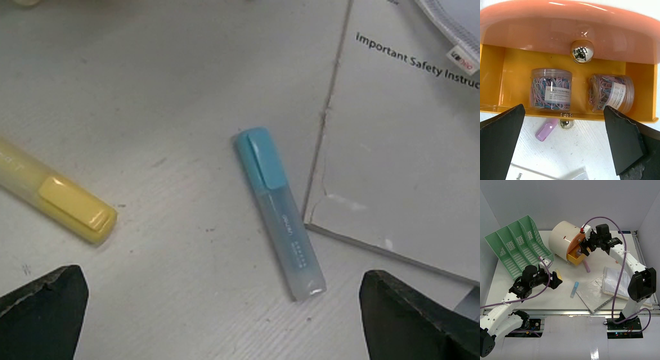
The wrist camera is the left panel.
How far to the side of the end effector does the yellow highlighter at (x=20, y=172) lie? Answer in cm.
left: 11.9
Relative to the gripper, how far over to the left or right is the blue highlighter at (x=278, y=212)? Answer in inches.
right: 1.2
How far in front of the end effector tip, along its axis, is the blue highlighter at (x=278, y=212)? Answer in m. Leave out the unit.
0.131
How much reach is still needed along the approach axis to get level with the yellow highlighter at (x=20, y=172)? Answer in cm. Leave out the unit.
11.9
